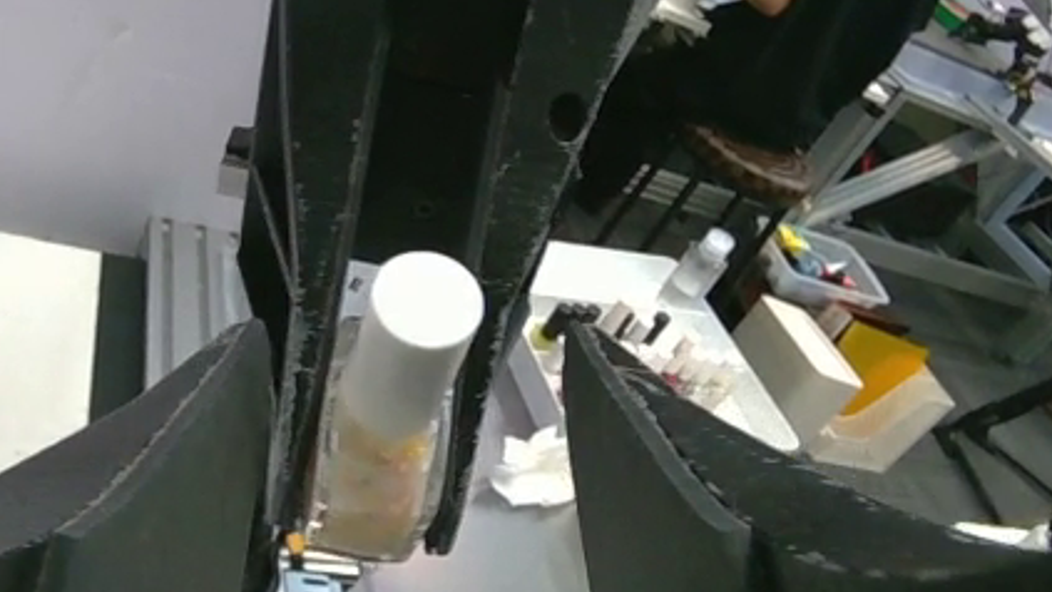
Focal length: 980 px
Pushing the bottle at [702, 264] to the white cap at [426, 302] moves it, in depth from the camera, closer
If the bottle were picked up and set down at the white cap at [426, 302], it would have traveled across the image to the left.
